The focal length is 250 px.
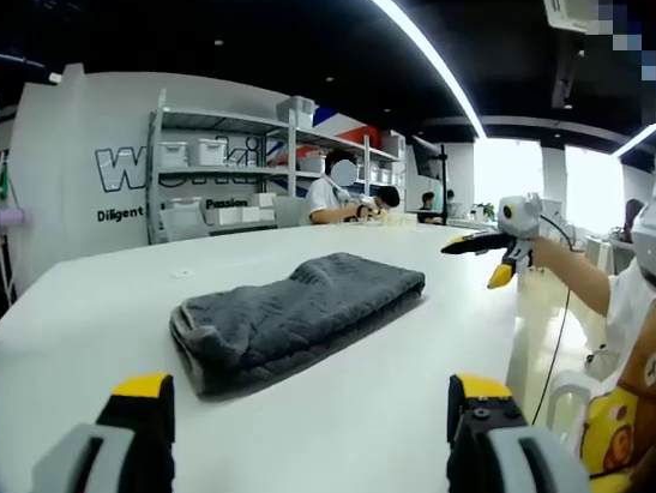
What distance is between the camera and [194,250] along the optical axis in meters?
0.831

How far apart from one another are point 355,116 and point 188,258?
14.694ft

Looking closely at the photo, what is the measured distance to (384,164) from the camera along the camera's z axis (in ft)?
15.694

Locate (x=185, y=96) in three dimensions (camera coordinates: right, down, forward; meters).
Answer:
(-1.581, -1.723, 2.136)

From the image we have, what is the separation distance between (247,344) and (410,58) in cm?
389.0

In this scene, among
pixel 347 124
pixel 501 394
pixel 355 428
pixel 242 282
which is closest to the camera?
pixel 501 394

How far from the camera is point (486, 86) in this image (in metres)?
2.913

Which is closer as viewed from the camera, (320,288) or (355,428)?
(355,428)

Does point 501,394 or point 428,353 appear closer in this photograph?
point 501,394

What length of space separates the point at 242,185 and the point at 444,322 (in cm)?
280.9

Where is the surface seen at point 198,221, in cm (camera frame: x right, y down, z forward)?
(-89.8, -18.7, 159.0)

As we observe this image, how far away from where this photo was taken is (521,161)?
4145mm

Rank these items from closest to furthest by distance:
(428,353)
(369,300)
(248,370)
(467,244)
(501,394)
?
(501,394) → (248,370) → (428,353) → (369,300) → (467,244)

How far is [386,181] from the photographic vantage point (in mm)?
4607

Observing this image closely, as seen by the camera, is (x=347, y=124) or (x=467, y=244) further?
(x=347, y=124)

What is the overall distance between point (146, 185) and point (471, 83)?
4.645m

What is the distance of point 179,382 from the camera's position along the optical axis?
0.183 metres

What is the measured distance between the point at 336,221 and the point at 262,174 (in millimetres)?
1383

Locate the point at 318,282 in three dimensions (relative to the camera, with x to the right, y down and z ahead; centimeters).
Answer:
(-1.4, 5.4, 37.6)

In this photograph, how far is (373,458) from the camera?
0.393ft

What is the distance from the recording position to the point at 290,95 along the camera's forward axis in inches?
134.43

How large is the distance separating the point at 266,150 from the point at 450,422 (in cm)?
344.4

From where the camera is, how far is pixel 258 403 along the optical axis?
0.172 meters
